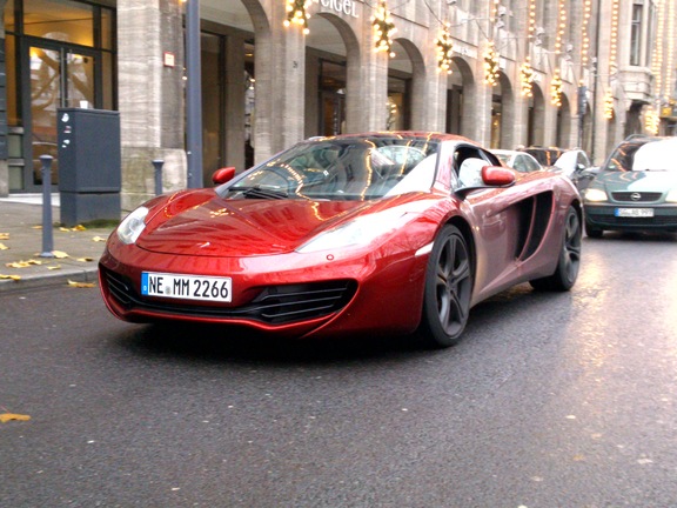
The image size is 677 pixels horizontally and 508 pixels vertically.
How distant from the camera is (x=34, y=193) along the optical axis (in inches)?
635

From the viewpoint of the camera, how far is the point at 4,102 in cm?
1482

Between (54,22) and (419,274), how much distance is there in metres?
14.3

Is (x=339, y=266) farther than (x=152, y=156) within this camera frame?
No

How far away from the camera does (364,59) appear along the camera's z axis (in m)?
20.4

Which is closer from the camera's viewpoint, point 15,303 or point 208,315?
point 208,315

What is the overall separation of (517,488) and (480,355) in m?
1.89

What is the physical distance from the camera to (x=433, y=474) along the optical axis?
115 inches

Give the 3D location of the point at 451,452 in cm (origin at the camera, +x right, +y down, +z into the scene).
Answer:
(43, 76, 314)

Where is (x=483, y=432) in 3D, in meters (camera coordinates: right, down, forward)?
(0.59, 0.73, 3.37)

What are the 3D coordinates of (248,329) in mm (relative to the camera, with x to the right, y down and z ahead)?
(-448, 377, 4076)

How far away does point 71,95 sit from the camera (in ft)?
55.5

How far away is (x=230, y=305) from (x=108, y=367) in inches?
30.2

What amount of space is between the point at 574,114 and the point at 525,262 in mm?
36571

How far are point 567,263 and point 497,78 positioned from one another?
2389 centimetres

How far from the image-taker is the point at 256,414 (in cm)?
351

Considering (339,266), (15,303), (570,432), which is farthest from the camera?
(15,303)

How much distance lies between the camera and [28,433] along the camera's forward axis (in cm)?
324

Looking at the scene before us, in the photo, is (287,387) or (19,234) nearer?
(287,387)

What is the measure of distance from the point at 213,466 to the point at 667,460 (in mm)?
1690

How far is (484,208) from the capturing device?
17.4 feet

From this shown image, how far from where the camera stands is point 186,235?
4.39 m

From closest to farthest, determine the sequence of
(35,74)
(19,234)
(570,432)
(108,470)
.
(108,470) → (570,432) → (19,234) → (35,74)
